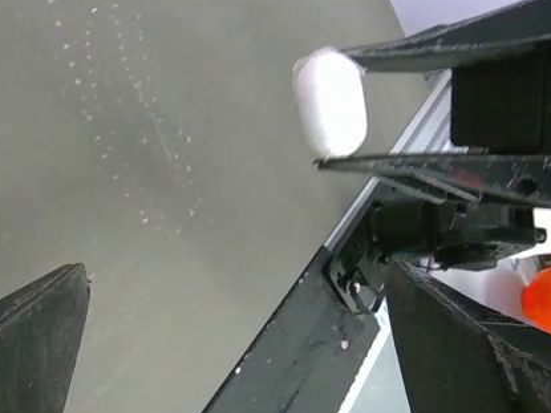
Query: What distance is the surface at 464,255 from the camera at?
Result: 450 mm
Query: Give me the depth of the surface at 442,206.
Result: 466 mm
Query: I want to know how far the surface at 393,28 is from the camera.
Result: 647 mm
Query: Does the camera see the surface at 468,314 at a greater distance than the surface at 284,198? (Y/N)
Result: N
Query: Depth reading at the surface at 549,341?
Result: 96 mm
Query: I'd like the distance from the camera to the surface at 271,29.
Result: 479 mm
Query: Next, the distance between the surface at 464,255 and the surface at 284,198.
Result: 158 mm
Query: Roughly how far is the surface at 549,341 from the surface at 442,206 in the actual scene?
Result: 383 mm
